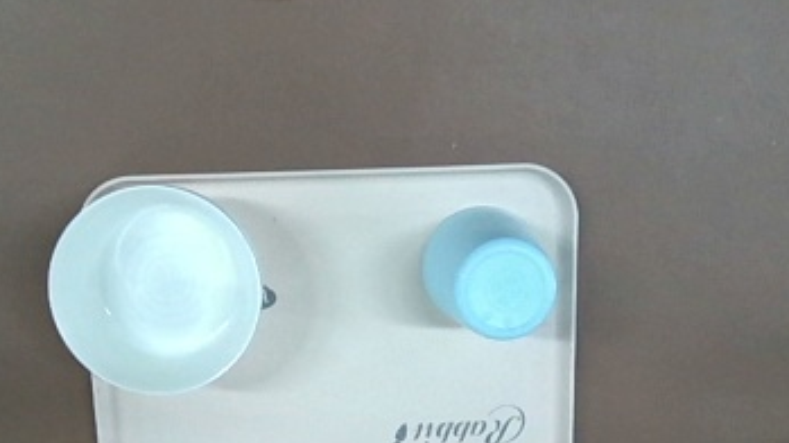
Width-wise, the white bowl comes in at 11.7 cm.
Comparing how far the light blue cup seen at (489, 274) and the white bowl are from the camera, the nearer is the light blue cup.
